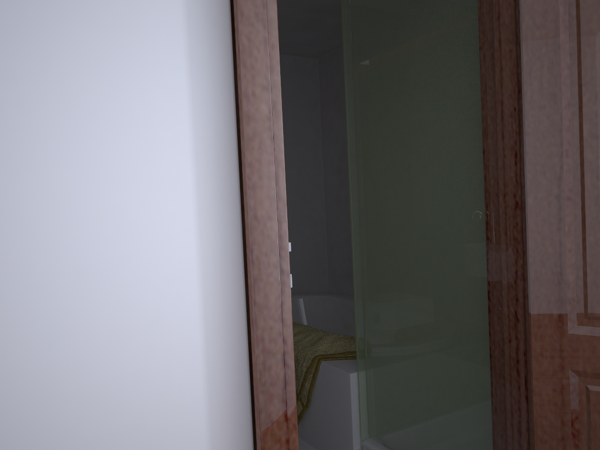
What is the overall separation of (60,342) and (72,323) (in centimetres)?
3

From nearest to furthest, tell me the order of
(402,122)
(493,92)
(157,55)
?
(157,55), (493,92), (402,122)

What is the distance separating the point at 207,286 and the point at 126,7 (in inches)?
19.4

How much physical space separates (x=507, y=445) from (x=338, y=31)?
2.86 metres

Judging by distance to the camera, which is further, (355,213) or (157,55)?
(355,213)

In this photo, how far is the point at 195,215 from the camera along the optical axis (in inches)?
36.4

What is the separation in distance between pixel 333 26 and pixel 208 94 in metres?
2.71

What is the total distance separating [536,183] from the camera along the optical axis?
1.28 meters

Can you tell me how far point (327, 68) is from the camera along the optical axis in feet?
13.3

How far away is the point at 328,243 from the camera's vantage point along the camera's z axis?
4186 millimetres

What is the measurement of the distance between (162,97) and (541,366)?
109 cm

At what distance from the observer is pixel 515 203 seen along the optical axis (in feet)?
4.41

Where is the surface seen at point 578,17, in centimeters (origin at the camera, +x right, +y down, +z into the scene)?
(65, -48, 121)

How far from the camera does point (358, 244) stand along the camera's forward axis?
2163mm

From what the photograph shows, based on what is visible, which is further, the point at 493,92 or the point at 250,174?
the point at 493,92

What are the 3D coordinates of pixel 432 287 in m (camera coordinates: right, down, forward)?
(0.46, 0.22, 1.81)

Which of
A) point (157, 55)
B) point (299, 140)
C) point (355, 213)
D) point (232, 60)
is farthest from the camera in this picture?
point (299, 140)

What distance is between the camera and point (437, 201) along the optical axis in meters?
1.76

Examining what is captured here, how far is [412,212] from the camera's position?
1872 mm

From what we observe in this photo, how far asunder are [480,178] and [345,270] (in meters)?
2.46

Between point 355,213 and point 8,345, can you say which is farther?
point 355,213

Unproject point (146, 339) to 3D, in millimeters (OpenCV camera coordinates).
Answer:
(-262, 195, 884)

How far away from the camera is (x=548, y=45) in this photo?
4.09 ft
